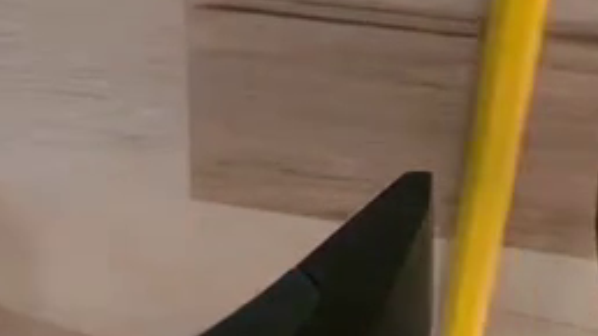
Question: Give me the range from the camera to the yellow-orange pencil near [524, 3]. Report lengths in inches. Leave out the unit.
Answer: 3.9

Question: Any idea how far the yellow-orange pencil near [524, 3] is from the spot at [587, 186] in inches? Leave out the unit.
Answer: 1.4

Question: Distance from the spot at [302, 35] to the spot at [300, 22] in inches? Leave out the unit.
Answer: 0.1

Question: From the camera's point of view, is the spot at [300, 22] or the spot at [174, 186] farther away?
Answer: spot at [174, 186]

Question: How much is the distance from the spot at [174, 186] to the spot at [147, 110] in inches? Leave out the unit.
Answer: 0.6

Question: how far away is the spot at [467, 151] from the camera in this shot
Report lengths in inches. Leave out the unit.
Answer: 4.7

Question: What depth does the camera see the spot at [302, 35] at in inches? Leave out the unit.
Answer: 4.5

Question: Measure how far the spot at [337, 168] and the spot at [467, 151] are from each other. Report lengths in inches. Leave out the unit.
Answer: 0.9

